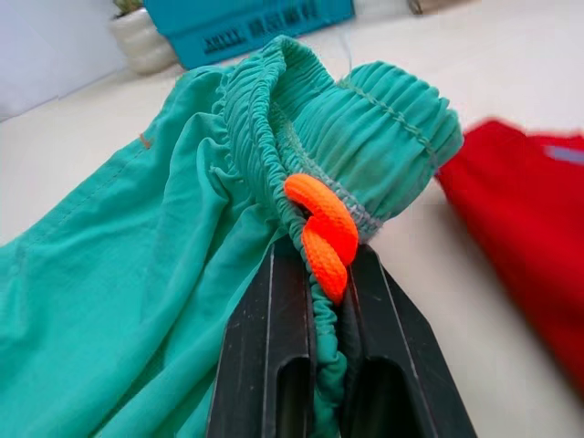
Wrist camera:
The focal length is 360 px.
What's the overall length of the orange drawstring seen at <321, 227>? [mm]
24 millimetres.
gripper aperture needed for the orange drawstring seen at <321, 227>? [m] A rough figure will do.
0.01 metres.
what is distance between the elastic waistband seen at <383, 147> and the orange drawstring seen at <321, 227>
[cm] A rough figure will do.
2 centimetres.
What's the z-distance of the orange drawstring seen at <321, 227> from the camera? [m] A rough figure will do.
0.07 metres.
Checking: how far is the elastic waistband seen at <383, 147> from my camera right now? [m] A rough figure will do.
0.08 metres.
